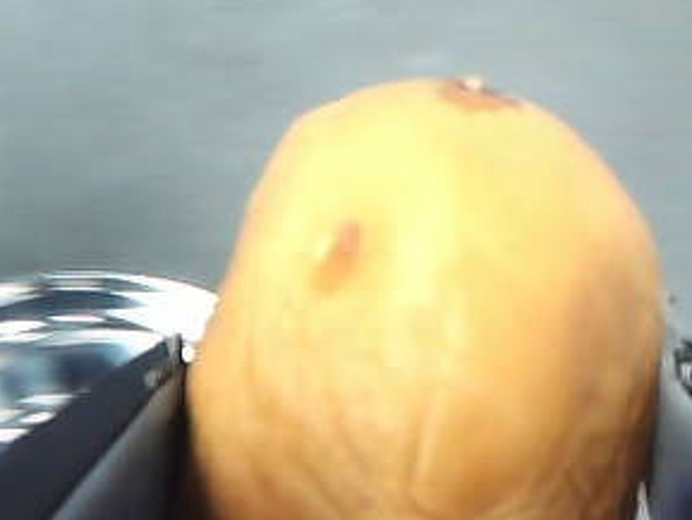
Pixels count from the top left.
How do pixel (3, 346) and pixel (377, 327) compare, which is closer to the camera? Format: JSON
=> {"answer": "pixel (377, 327)"}
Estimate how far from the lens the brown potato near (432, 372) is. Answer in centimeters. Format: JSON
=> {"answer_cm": 9.7}
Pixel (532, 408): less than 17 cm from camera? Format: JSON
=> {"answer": true}
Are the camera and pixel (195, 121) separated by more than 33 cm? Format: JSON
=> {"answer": true}
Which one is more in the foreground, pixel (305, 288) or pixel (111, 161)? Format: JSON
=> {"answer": "pixel (305, 288)"}
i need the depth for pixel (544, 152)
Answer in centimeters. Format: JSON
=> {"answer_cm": 11.1}
